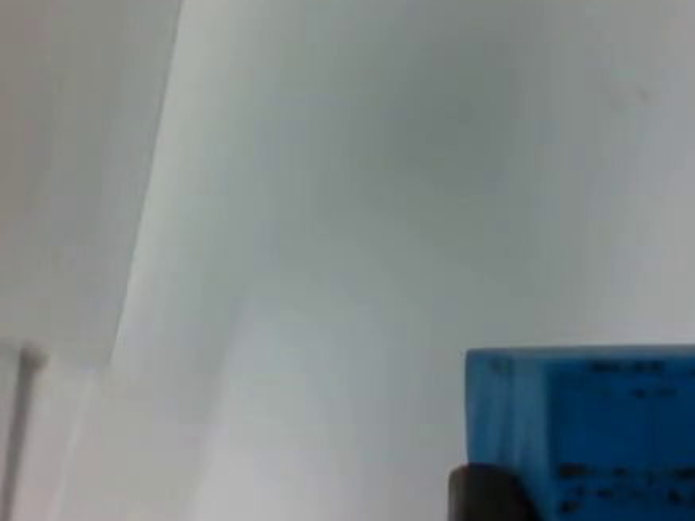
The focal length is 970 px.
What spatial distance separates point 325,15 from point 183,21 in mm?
51

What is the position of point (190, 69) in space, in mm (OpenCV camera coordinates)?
(-57, -69, 351)

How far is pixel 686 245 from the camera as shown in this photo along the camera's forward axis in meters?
0.348

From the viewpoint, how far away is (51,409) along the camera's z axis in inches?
12.88

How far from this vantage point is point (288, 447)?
0.328 meters

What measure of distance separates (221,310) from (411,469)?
0.085m

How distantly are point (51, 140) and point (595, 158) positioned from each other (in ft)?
0.632

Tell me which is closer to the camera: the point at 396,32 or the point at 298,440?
the point at 298,440

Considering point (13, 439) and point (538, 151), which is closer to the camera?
point (13, 439)

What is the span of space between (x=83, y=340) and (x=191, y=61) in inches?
4.21

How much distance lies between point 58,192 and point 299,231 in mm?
83

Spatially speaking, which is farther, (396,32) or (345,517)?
(396,32)

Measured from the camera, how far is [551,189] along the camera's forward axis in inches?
13.77

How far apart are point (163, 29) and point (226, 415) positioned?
0.449ft

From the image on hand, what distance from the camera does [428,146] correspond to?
0.351m

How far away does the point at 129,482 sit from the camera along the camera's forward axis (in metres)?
0.324

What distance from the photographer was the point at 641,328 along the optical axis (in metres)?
0.342

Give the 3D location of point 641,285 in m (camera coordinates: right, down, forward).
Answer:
(0.105, 0.009, 0.345)

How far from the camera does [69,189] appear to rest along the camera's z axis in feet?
1.096

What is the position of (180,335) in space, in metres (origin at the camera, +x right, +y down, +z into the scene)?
(-0.057, 0.026, 0.334)

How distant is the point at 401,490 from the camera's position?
32.8 centimetres
